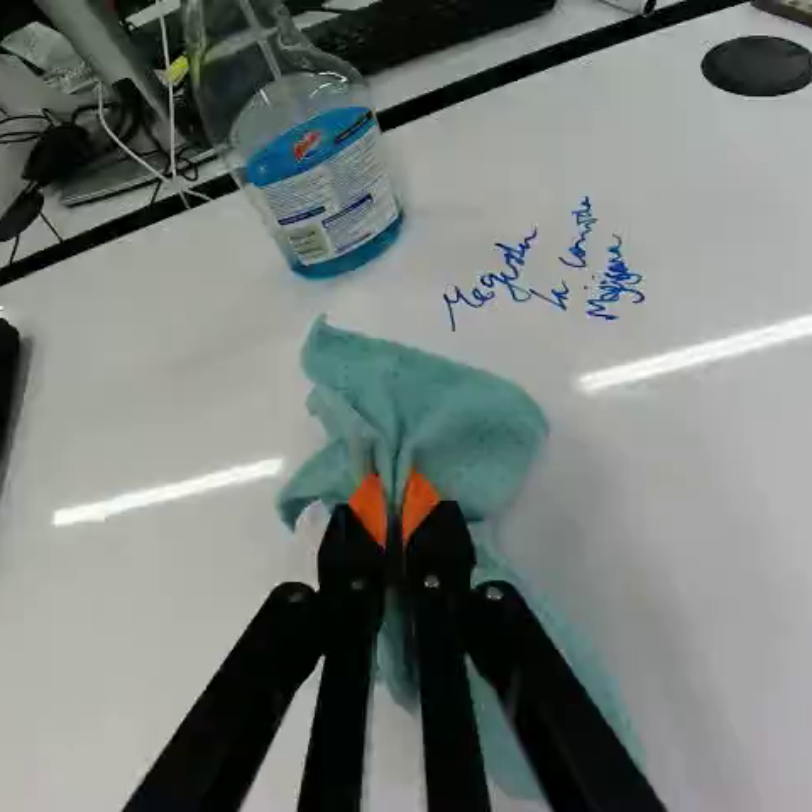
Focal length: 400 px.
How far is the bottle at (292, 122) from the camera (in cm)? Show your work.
Physical size ≈ 10.3 cm
Endpoints: (227, 160), (363, 81)
Apparent size = √((363 - 227)² + (160 - 81)²) = 157 px
Distance from the camera = focal length × physical size / apparent size = 400 × 10.3 / 157 = 26.2 cm
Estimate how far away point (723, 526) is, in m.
0.219
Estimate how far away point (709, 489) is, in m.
0.228
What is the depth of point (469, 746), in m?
0.085
